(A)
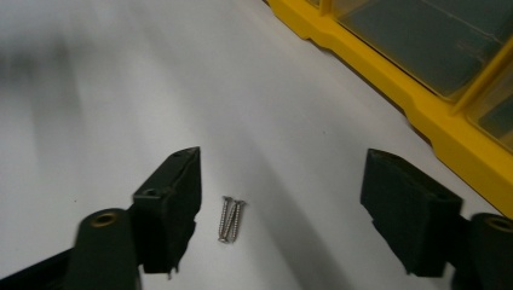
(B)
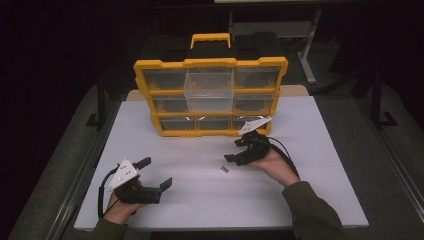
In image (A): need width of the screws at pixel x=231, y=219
about 12 millimetres
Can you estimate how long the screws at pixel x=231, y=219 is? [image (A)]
about 26 millimetres
